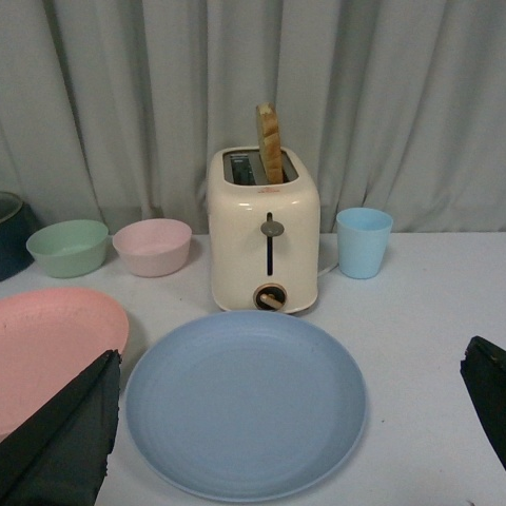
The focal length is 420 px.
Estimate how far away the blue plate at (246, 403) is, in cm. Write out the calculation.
Real size ≈ 21.7 cm
Edge pixels: (127, 406), (365, 406)
Size in pixels = 365 − 127 = 238 px
Distance = focal length × real size / size in pixels = 420 × 21.7 / 238 = 38.3 cm
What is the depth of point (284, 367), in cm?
44.5
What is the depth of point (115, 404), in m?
0.096
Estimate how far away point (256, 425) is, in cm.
38.5
